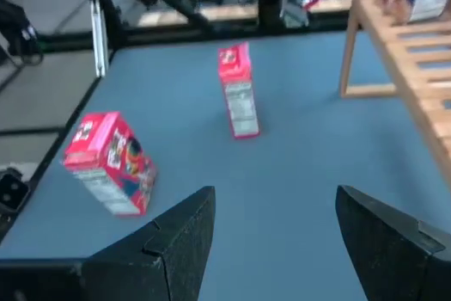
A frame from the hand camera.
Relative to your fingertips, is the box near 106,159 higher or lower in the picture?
In the picture, the box near 106,159 appears higher than the fingertips.

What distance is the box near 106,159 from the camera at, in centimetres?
About 29.2 cm from the camera.

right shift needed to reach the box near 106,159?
no

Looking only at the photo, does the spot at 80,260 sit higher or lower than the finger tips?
In the photo, the spot at 80,260 appears lower than the finger tips.

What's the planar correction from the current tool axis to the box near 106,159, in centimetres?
Move the gripper 16.8 cm left and 5.3 cm down.

